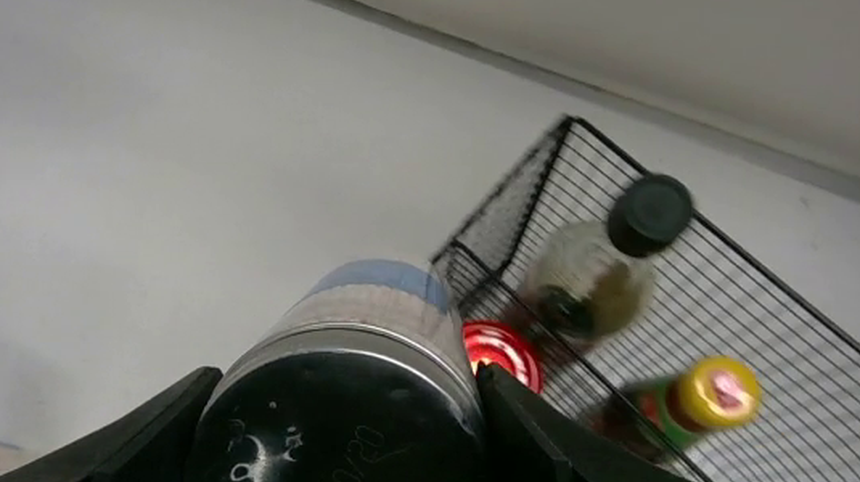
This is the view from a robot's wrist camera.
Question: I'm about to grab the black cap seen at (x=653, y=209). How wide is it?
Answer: 3.5 cm

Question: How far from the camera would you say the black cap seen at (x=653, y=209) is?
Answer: 25.4 cm

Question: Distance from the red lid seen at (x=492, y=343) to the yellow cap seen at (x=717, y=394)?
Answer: 11.3 cm

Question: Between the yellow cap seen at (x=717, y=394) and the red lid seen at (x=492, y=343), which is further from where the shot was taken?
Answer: The red lid

